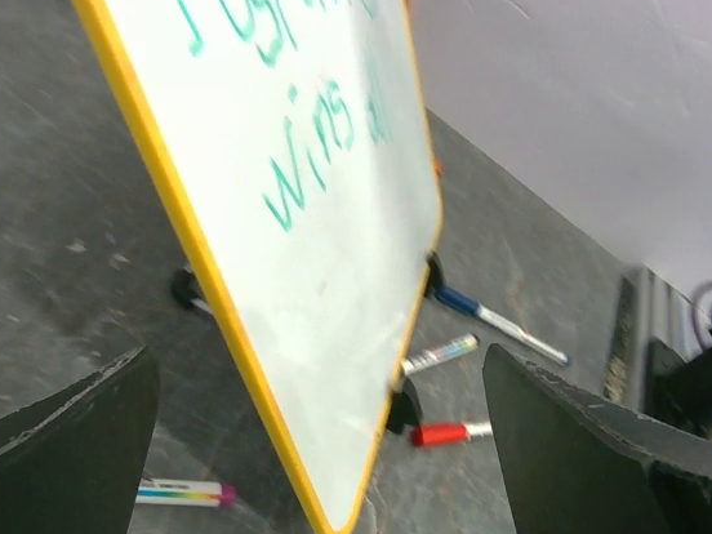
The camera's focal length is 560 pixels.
Operator: Determine if the end effector, advanced 60 mm along its pointing direction, would still be short of the board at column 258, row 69.
Robot: Yes.
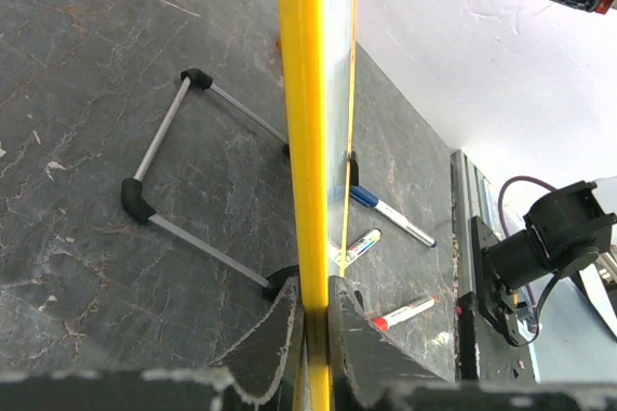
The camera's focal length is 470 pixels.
Operator: Determine if the end effector, advanced 70 mm along its pointing direction, would still be short of the white marker at column 406, row 312.
Robot: Yes.
